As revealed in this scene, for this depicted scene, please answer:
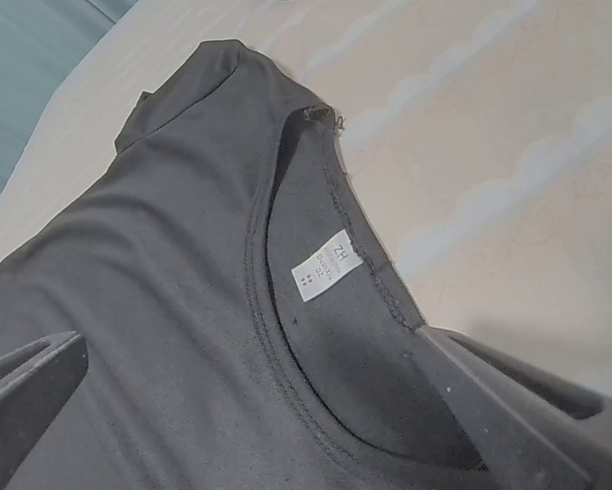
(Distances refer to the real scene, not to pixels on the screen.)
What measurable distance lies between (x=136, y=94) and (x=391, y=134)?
0.415 metres

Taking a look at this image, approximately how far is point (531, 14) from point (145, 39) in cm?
67.4

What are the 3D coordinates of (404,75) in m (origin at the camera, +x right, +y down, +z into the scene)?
(0.057, -0.089, 0.185)

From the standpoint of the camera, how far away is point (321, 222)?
179 millimetres

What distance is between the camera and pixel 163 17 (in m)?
0.594

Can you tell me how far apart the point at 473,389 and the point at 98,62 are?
3.697 feet

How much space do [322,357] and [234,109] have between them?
0.629 feet

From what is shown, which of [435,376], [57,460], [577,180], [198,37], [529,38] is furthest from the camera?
[198,37]

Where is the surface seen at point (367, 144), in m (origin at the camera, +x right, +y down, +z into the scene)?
(0.032, -0.050, 0.183)

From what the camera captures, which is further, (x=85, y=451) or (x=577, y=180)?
(x=85, y=451)

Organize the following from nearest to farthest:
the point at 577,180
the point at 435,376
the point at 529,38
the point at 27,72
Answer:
the point at 435,376 < the point at 577,180 < the point at 529,38 < the point at 27,72

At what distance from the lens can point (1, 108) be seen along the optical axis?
4.960 feet

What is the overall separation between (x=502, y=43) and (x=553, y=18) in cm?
2.9

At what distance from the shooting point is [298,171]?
0.655 feet

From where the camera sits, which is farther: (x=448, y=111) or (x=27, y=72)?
(x=27, y=72)

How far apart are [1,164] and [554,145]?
8.955ft

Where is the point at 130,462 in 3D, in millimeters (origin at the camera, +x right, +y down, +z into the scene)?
(-91, 127, 183)

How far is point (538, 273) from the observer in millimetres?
120

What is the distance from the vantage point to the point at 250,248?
0.195m

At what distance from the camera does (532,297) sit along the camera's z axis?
0.388 feet

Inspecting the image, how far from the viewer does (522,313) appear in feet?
0.389

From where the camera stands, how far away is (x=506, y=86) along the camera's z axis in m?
0.148

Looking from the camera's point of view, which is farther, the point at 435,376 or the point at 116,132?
the point at 116,132
